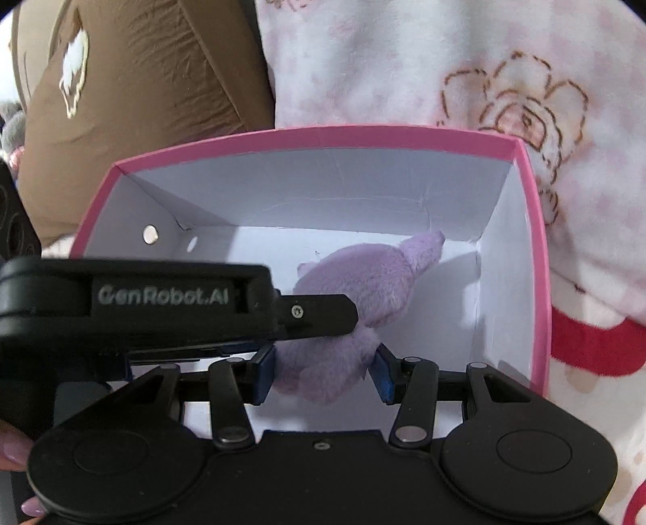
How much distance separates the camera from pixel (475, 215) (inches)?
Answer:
About 6.6in from the camera.
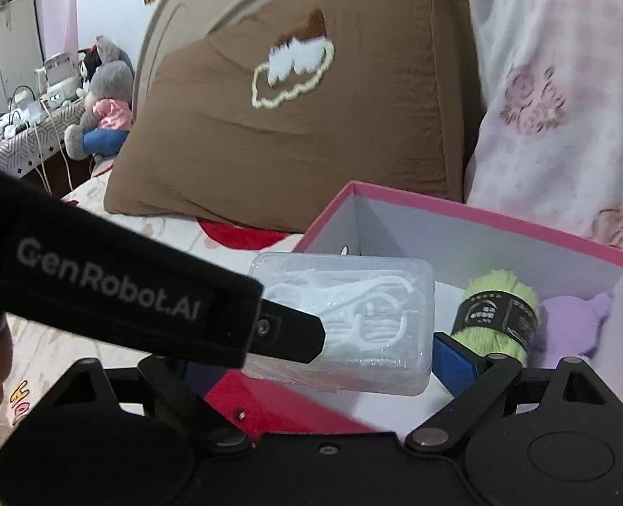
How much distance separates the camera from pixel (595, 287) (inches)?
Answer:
About 9.3in from the camera.
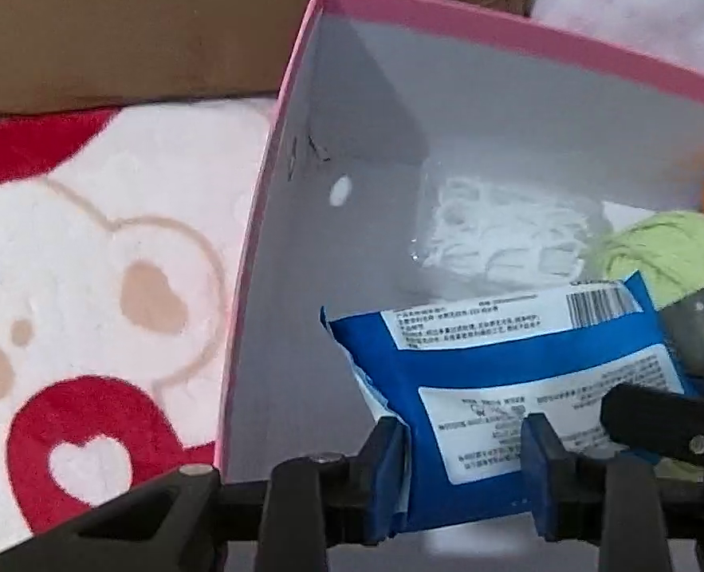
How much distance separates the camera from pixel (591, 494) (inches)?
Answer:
About 3.7in from the camera.
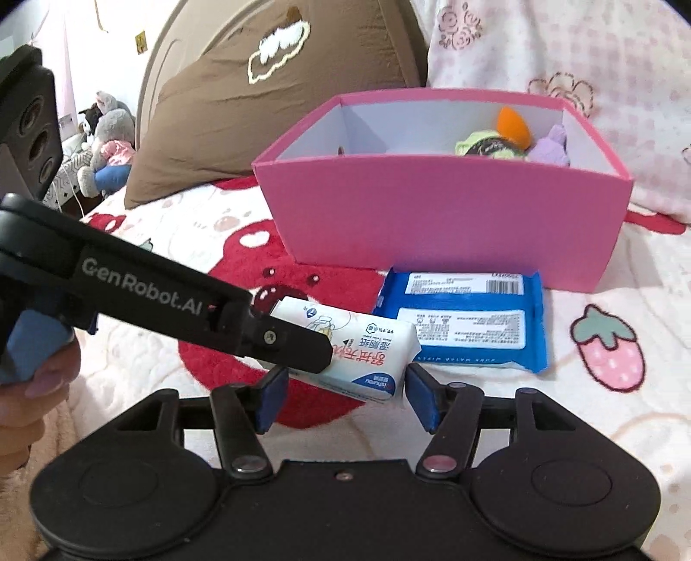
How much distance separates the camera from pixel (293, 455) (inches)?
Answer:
About 7.0in from the camera.
